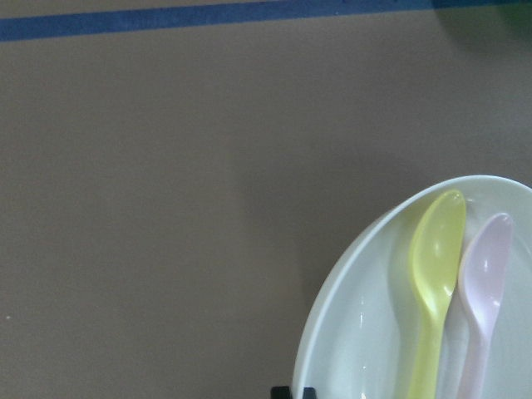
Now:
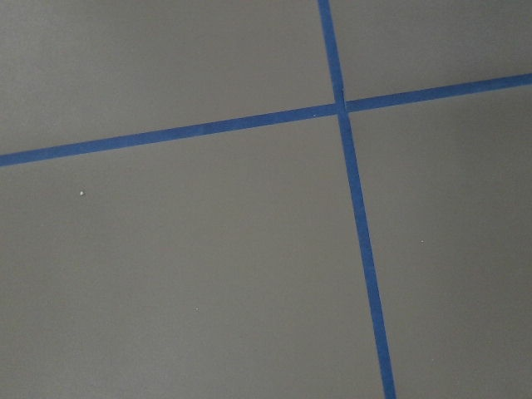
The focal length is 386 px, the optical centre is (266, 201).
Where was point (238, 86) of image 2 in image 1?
out of view
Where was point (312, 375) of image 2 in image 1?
out of view
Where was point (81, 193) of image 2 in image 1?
out of view
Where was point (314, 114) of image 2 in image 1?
out of view
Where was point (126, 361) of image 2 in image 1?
out of view
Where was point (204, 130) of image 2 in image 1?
out of view
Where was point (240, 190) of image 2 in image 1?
out of view
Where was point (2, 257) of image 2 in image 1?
out of view
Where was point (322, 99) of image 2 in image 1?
out of view
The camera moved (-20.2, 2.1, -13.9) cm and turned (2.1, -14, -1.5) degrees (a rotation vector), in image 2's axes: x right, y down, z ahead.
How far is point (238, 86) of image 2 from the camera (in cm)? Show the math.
Same point in image 1: out of view, so can't triangulate
Depth by eye: about 33.6 cm
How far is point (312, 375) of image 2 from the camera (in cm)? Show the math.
Same point in image 1: out of view, so can't triangulate
Depth by eye: about 33.6 cm
